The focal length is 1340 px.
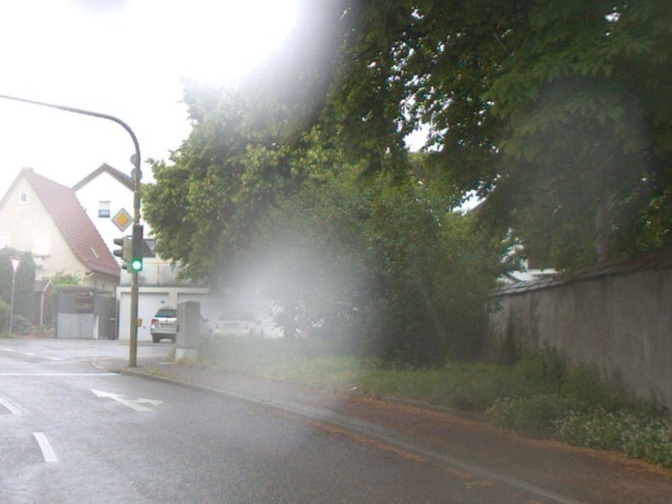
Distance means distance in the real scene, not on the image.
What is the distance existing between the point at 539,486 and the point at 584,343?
1112 centimetres

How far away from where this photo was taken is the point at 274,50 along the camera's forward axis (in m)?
21.0

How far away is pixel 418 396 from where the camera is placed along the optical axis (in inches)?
800

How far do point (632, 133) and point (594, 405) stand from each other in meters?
4.07

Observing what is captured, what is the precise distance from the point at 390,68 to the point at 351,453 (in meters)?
12.6

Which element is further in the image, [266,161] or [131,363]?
[266,161]

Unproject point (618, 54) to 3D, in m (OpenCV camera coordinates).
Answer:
(2.45, -1.64, 11.89)

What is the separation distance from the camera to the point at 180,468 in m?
12.3

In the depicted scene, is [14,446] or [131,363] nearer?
[14,446]

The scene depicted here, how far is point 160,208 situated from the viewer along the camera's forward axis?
123ft

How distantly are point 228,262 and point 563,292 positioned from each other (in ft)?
44.6

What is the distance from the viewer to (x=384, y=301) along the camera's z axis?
2578 cm

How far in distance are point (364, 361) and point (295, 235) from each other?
473 cm

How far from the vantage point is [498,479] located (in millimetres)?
11749

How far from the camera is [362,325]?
26.2 meters

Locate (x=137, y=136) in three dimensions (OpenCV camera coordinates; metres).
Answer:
(-4.87, -2.70, 32.65)

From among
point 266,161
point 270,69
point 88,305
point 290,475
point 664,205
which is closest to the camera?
point 290,475

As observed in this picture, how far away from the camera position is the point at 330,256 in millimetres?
26368

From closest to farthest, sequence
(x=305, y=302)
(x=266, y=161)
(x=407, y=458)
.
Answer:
(x=407, y=458) < (x=305, y=302) < (x=266, y=161)

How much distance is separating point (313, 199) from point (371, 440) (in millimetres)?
17693

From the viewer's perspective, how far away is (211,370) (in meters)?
27.8

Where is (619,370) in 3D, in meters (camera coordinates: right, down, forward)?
(4.11, 1.64, 19.70)

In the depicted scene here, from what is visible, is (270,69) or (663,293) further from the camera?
(270,69)
